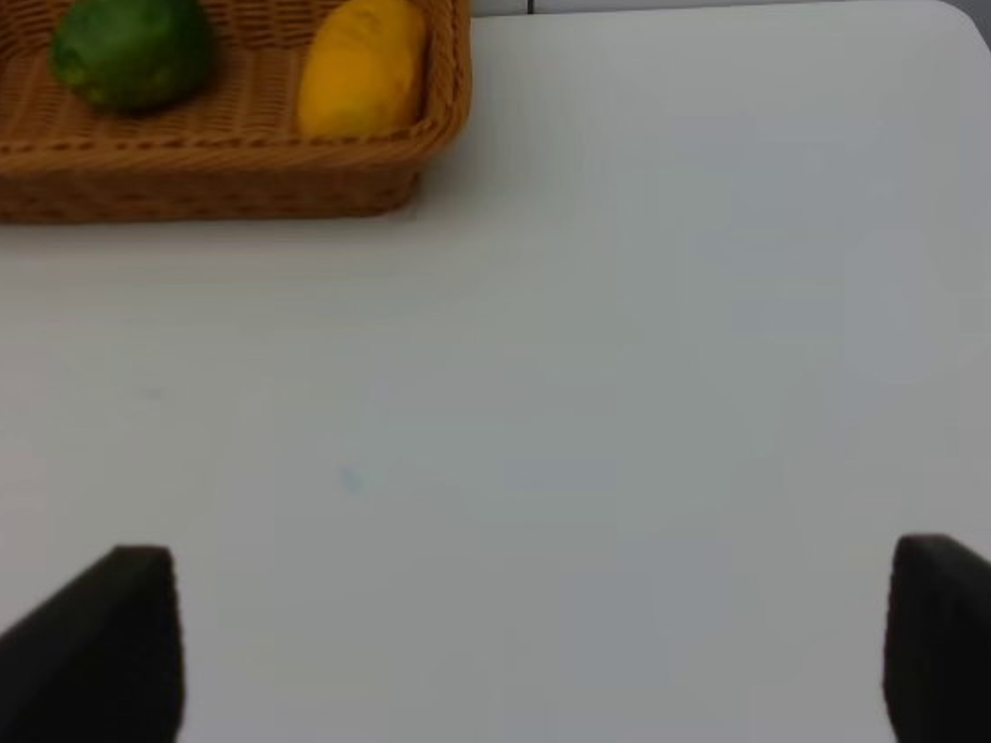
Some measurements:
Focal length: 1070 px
Should the hand be moved left or right to match up with the tan basket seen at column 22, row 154?
Answer: left
Measured only along the gripper's pointing direction, how far away from the fingertips is the tan basket in mm? Roughly is fine.
Answer: 370
